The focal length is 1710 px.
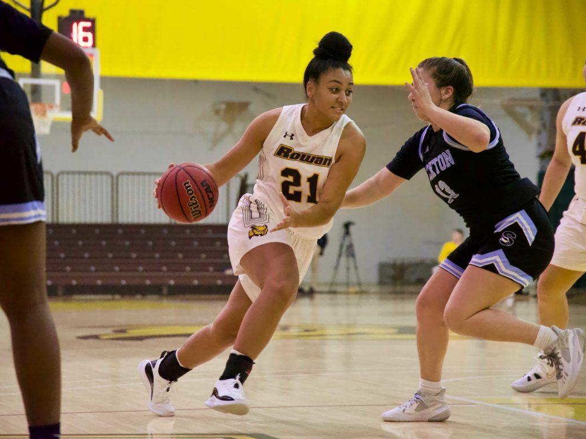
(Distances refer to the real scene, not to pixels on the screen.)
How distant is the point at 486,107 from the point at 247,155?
30.6 meters

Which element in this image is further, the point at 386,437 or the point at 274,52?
the point at 274,52

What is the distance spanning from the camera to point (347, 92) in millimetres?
8014

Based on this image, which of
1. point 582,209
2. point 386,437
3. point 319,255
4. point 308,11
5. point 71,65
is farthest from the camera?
point 319,255

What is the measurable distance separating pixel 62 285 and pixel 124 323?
11.4 m

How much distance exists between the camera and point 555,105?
3411 centimetres

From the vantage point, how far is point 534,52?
24.1 meters

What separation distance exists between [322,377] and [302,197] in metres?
3.22

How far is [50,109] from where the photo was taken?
72.9 feet

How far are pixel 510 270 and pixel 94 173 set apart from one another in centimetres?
2850

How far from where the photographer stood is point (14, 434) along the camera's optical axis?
727cm

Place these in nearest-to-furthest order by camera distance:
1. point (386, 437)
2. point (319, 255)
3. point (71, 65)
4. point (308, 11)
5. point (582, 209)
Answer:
point (71, 65) → point (386, 437) → point (582, 209) → point (308, 11) → point (319, 255)

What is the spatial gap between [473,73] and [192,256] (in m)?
11.1

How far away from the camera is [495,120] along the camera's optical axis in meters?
39.3

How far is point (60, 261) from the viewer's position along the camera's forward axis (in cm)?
3188

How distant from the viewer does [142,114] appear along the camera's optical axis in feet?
123

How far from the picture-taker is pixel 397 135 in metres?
41.0

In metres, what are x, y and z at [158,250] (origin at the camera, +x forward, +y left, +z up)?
(33.44, 2.65, -0.61)

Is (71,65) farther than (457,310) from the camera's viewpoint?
No

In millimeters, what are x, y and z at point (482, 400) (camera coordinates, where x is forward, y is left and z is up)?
(9449, -1050, -1002)

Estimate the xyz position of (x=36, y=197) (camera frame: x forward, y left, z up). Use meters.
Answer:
(5.12, 0.77, 0.07)

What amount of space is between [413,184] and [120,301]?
538 inches
